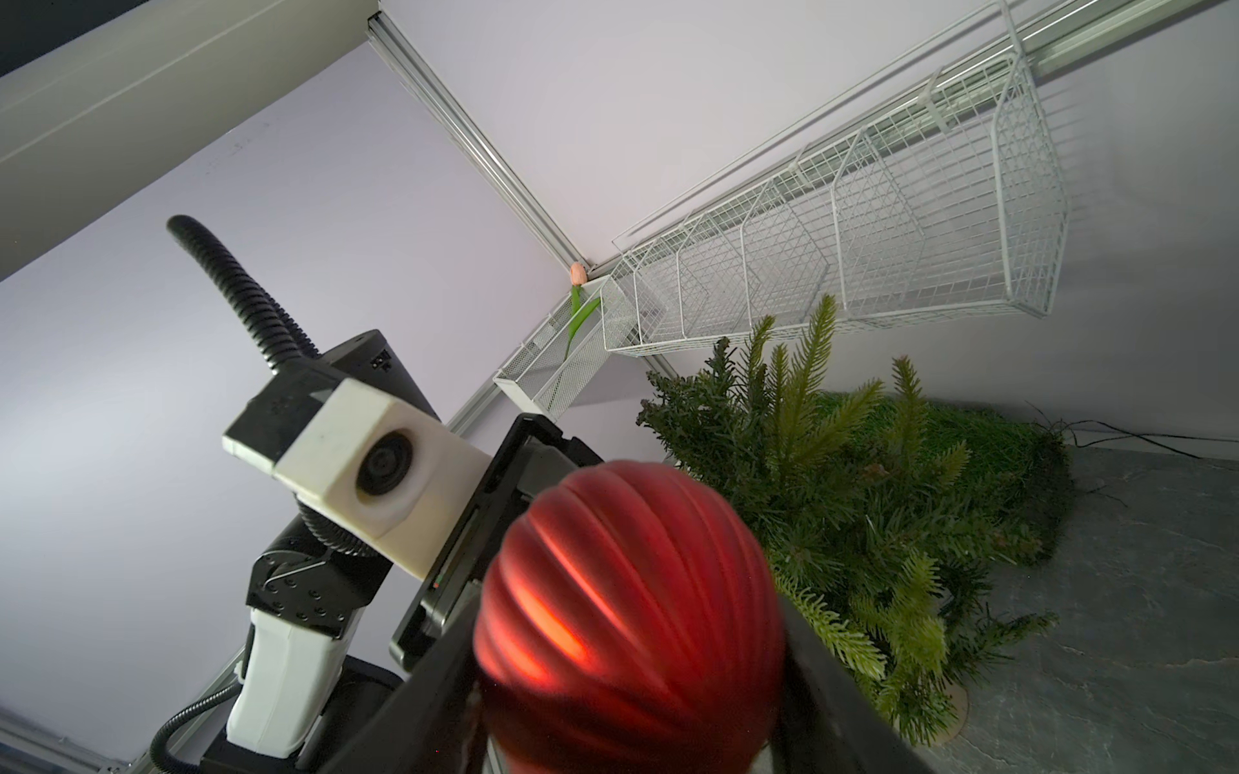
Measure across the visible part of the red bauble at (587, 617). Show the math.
Real size ≈ 5.2 cm
Edge pixels: (478, 617), (781, 617)
Apparent size = 781 - 478 = 303 px
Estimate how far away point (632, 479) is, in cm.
8.1
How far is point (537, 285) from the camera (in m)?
0.924
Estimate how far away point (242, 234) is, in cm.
70.1
